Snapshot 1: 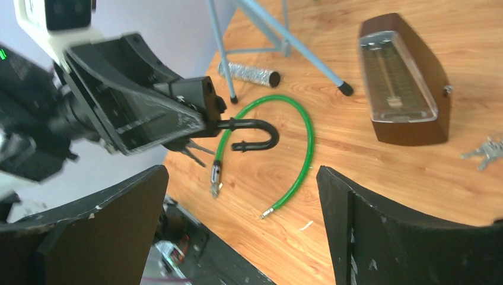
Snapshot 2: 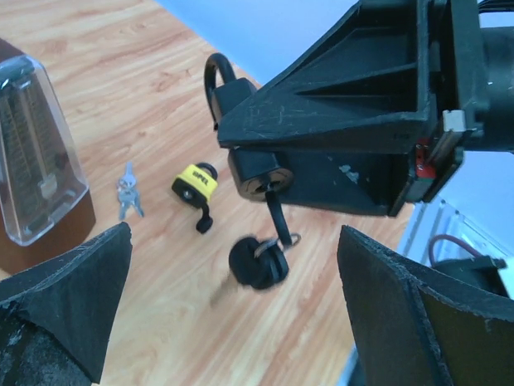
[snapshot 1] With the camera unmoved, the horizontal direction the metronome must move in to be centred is left.
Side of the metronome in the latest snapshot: left.
